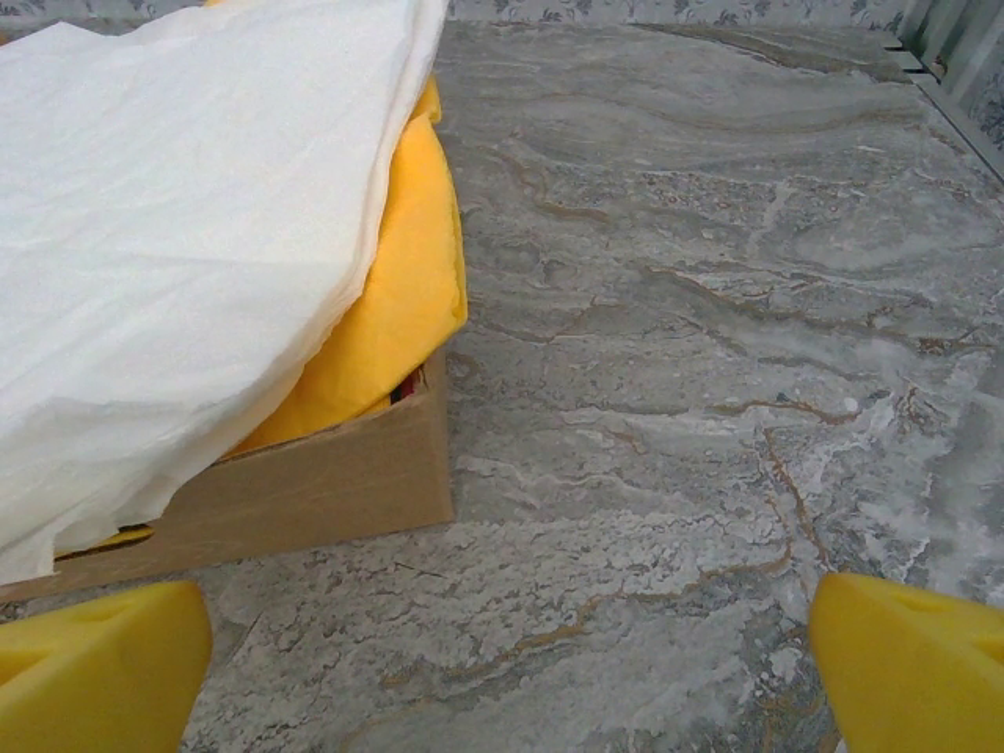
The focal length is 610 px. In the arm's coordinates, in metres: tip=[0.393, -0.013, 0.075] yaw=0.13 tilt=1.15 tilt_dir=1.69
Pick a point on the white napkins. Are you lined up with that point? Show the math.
White napkins: pixel (173, 236)
Going straight down, the gripper lands at: (507, 702)
Error right in the image ≈ -0.087 m
Error up in the image ≈ 0.099 m
Image right, in the arm's axes = (cos(yaw), sin(yaw)) = (cos(0.13), sin(0.13)) = (0.992, 0.130)
Image up, in the arm's axes = (-sin(yaw), cos(yaw)) = (-0.130, 0.992)
Move = error right · image right + error up · image up = -0.087 · (0.992, 0.130) + 0.099 · (-0.130, 0.992) = (-0.099, 0.087) m
Target = tip + move = (0.393, -0.013) + (-0.099, 0.087) = (0.294, 0.074) m
Distance to move = √((-0.099)² + 0.087²) = 0.132 m
Lined up (within 0.02 m)? 0.132 ≥ 0.02, so no
